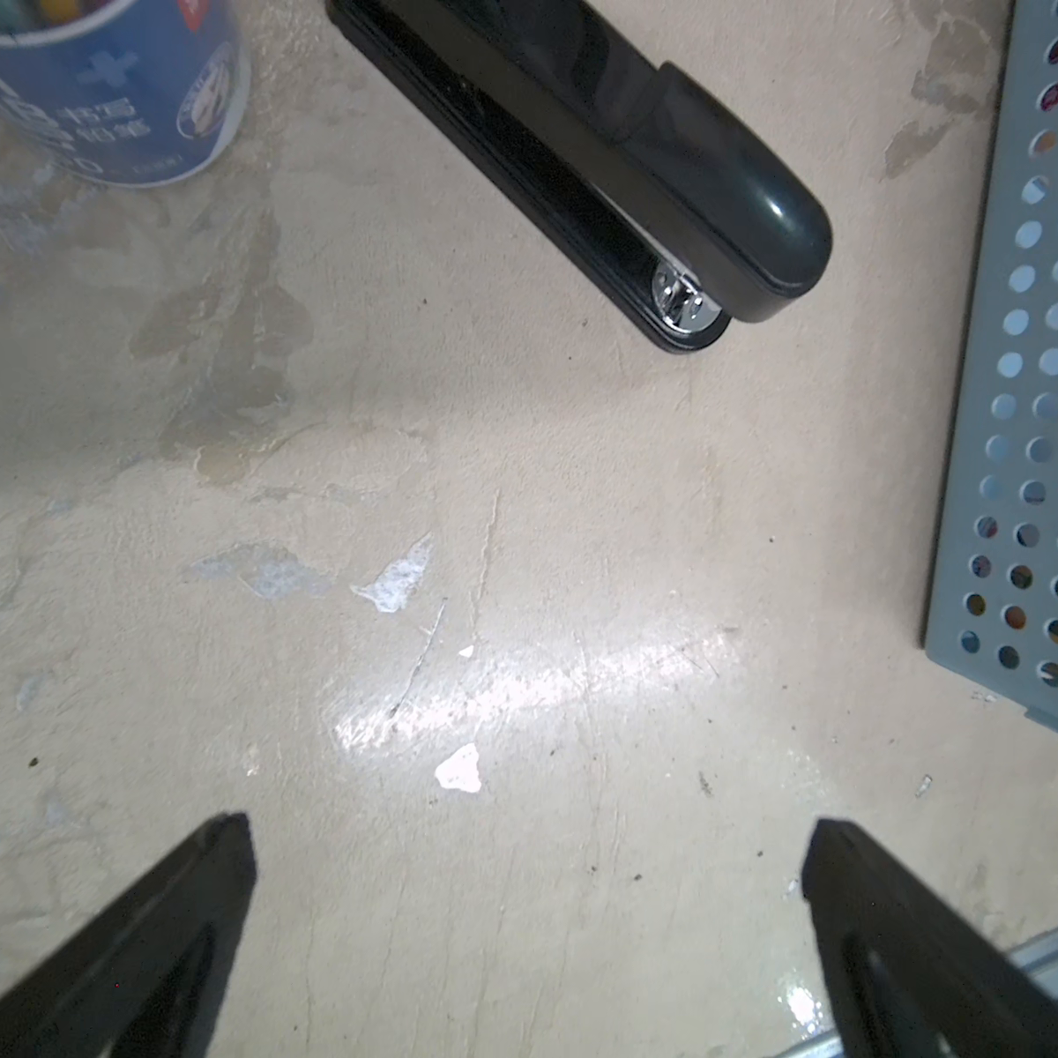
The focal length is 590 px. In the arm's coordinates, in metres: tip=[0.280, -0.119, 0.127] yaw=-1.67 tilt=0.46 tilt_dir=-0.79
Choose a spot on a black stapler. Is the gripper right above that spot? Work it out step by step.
Black stapler: at (596, 166)
Spot straight below the gripper: (437, 632)
Offset right in the picture ≈ 0.038 m
Offset up in the picture ≈ 0.127 m
Picture right, in the arm's axes = (cos(yaw), sin(yaw)) = (cos(-1.67), sin(-1.67)) = (-0.099, -0.995)
Picture up, in the arm's axes = (-sin(yaw), cos(yaw)) = (0.995, -0.099)
Move = offset right × picture right + offset up × picture up = 0.038 × (-0.099, -0.995) + 0.127 × (0.995, -0.099) = (0.123, -0.050) m
Target = tip + move = (0.280, -0.119) + (0.123, -0.050) = (0.403, -0.169) m
Distance to move = √(0.123² + (-0.050)²) = 0.133 m
Lined up (within 0.02 m)? 0.133 ≥ 0.02, so no
